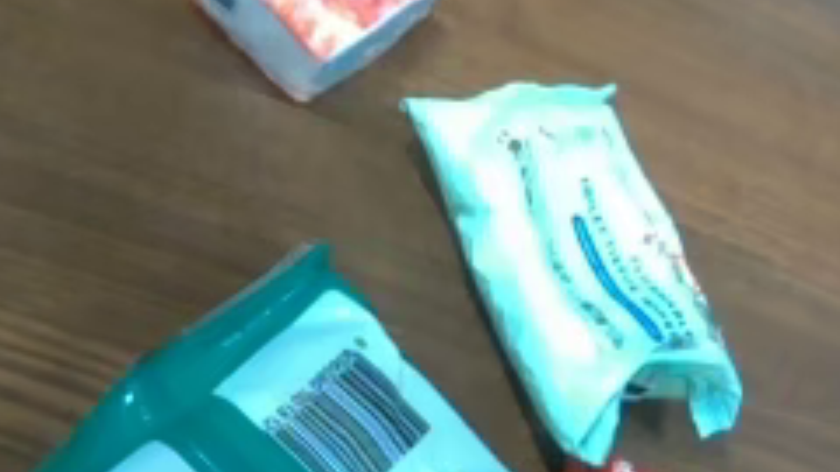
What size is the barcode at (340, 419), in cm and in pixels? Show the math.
Real span ~ 2.9 cm
Edges: (309, 386), (386, 467)
Span in pixels = sqrt((386 - 309)**2 + (467 - 386)**2) = 112 px
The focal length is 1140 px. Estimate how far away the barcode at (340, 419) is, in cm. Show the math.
Distance = focal length * real span / span in pixels = 1140 * 2.9 / 112 = 29.5 cm
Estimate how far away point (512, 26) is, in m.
0.42
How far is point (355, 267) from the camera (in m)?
0.34
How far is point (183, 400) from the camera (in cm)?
28.5
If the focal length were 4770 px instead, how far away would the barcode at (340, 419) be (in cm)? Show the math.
Distance = focal length * real span / span in pixels = 4770 * 2.9 / 112 = 123.5 cm
